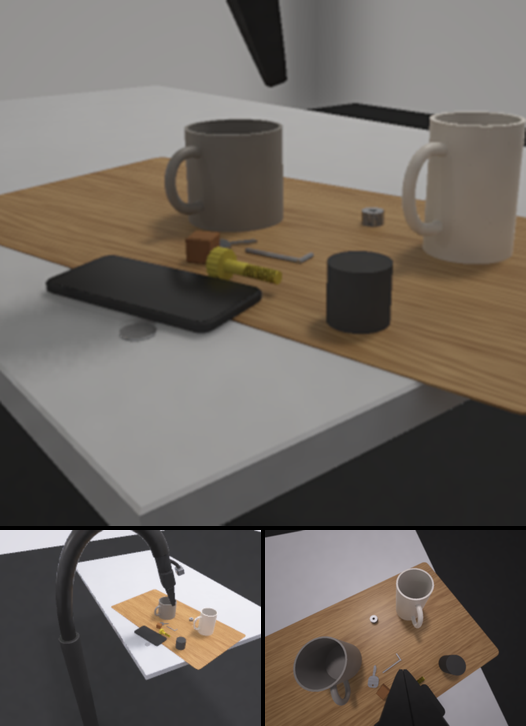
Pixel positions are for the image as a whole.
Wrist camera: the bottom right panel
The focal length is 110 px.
Operator: Tell me the distance from the viewpoint to the surface at (439, 709). Measure in cm. No need to be exact.
Robot: About 23 cm.
Operator: Work out how far the hex key @ (393, 664) is from the camera's viewpoint. Measure in cm. No need to be exact.
Robot: Approximately 25 cm.
Operator: Distance of the gear @ (373, 618) relative to the cylinder @ (452, 664)? Measure in cm. No need to be exact.
Robot: Around 21 cm, point to point.
